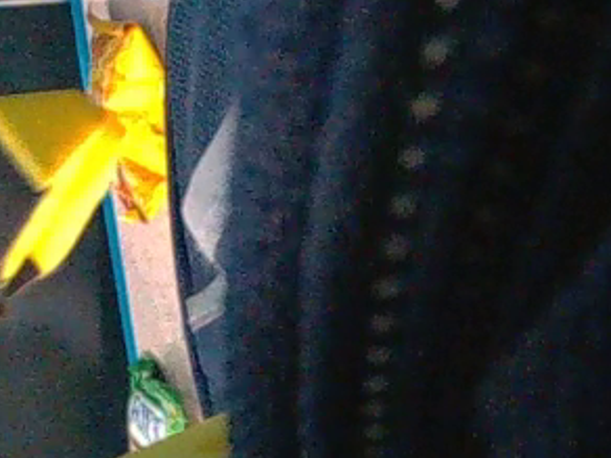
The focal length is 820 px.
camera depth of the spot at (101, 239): 73.2 cm
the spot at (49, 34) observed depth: 69.8 cm
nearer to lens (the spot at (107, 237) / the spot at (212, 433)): the spot at (212, 433)
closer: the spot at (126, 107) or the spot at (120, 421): the spot at (126, 107)
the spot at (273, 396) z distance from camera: 6.2 cm
